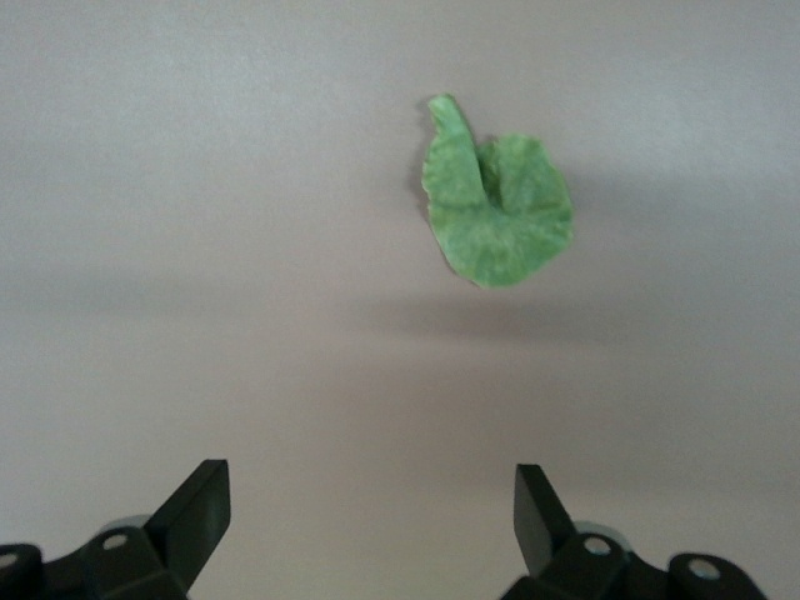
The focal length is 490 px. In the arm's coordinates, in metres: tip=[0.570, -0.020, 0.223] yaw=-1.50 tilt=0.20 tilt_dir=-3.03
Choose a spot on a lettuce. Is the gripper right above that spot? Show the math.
Lettuce: at (500, 239)
Going straight down, the gripper lands at: (388, 300)
Gap right in the picture ~ 0.087 m
Gap up in the picture ~ 0.048 m
Picture right, in the arm's axes = (cos(yaw), sin(yaw)) = (cos(-1.50), sin(-1.50)) = (0.071, -0.997)
Picture up, in the arm's axes = (-sin(yaw), cos(yaw)) = (0.997, 0.071)
Move = gap right * picture right + gap up * picture up = 0.087 * (0.071, -0.997) + 0.048 * (0.997, 0.071) = (0.054, -0.083) m
New position = tip + move = (0.570, -0.020) + (0.054, -0.083) = (0.624, -0.103) m
Distance to move = sqrt(0.054**2 + (-0.083)**2) = 0.099 m
Lined up (within 0.02 m)? 0.099 >= 0.02, so no
